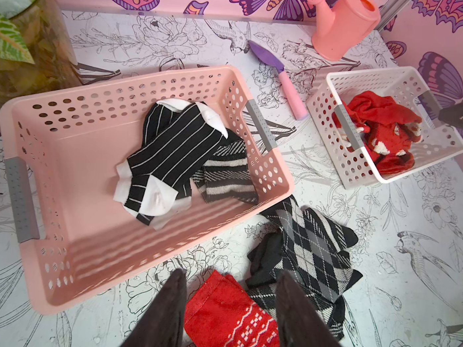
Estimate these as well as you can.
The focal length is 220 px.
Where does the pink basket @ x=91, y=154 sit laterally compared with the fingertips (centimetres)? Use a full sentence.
Lining my fingers up with the pink basket @ x=91, y=154 takes a sideways move of 20.0cm left.
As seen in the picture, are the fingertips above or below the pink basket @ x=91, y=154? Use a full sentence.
In the picture, the fingertips are below the pink basket @ x=91, y=154.
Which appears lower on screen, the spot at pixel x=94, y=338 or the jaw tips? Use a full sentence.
In the picture, the spot at pixel x=94, y=338 appears lower than the jaw tips.
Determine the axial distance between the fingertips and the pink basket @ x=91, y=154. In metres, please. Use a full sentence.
Along the gripper's pointing direction, the pink basket @ x=91, y=154 lies ahead of the fingertips by 0.220m.
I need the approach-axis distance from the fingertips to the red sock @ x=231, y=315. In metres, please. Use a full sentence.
The forward offset of the red sock @ x=231, y=315 from the gripper's fingertips along the approach axis is 0.098m.
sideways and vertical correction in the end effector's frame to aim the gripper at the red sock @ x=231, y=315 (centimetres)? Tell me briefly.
It's 0.1cm left and 19.7cm down.
